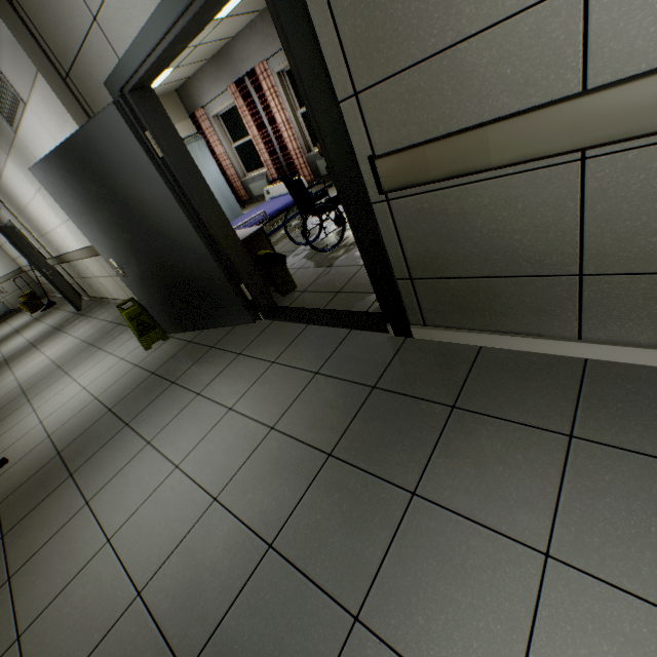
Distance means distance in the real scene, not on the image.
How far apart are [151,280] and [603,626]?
12.9 ft

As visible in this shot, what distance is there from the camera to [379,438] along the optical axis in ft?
5.74

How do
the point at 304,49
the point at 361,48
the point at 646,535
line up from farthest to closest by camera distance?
the point at 304,49
the point at 361,48
the point at 646,535

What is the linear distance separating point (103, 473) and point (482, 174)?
309 cm

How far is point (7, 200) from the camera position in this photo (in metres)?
6.33

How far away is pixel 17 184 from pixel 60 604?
6252 millimetres

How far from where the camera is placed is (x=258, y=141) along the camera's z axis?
8.16m

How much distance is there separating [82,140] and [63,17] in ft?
2.41

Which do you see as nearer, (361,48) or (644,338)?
(361,48)

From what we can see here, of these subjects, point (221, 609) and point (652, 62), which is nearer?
point (652, 62)

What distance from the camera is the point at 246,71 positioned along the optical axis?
7285mm

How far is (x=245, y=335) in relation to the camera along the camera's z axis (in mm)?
3311

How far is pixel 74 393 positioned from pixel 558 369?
473cm

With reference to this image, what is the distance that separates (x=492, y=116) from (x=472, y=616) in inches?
69.4

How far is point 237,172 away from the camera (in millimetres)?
9562

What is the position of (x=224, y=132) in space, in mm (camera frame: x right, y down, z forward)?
(-2845, -5339, 8969)

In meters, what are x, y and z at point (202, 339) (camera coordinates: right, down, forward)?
(-1.39, 0.12, 3.64)

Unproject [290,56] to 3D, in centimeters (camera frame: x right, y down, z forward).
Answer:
(-18, -126, 152)

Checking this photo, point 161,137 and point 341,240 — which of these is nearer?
point 161,137

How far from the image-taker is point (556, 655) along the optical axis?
0.95 meters

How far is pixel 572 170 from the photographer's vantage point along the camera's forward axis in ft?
3.98

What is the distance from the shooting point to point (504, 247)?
1539 mm

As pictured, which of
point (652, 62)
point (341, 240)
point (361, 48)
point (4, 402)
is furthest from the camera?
point (4, 402)
